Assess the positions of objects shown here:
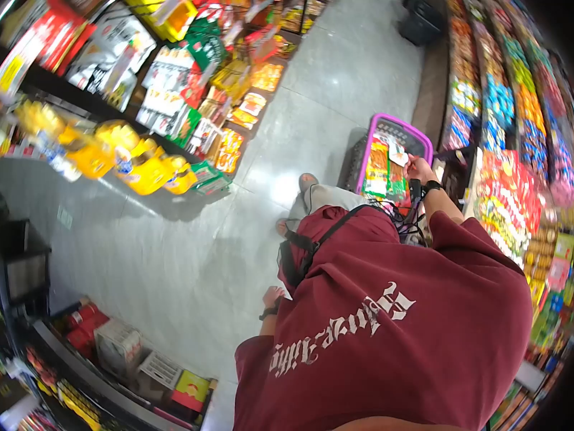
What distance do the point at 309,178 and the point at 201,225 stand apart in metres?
0.77

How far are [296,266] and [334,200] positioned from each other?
234 mm

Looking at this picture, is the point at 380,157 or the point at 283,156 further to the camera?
the point at 283,156

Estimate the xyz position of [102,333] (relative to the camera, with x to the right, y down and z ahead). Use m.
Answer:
(-1.427, 0.959, 1.088)

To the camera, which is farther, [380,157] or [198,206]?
[198,206]

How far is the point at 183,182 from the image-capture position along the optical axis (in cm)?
54.9

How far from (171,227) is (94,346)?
1224 millimetres

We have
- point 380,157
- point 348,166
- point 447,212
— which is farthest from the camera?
point 348,166

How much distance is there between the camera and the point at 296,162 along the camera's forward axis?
1390 mm

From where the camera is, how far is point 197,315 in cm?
142.6

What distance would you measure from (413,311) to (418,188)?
40.8 cm

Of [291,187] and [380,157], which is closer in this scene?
[380,157]

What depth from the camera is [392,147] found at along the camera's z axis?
1118 millimetres

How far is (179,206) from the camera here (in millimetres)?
1361

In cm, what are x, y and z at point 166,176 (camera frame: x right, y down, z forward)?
(-21.5, -7.2, 34.9)

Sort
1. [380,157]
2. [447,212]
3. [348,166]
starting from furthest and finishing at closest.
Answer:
[348,166] → [380,157] → [447,212]

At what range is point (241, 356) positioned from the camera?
42.1cm

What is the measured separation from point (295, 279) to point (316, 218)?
7.21 inches

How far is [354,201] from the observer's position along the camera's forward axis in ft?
1.90

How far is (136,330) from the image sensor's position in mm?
1310

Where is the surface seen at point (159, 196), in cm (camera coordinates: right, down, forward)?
(-87.4, -13.0, 133.0)

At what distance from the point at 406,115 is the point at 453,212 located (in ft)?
4.16

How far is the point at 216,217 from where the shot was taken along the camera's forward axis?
1396mm
